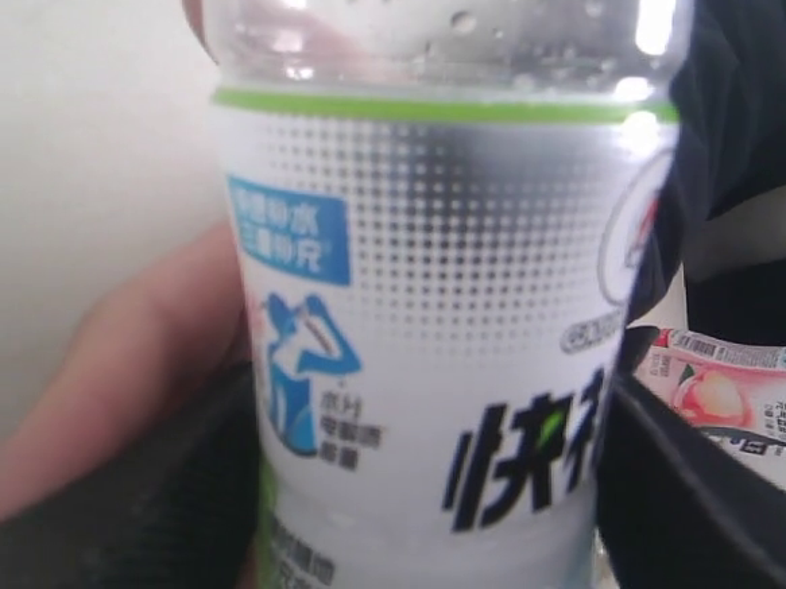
<question>How far forward until the jaws are level with the pink-labelled bottle located at (757, 394), in cm? Just the number.</question>
<answer>25.8</answer>
<question>From the wrist camera view, is the pink-labelled bottle located at (757, 394) on the gripper's left side?</question>
<answer>No.</answer>
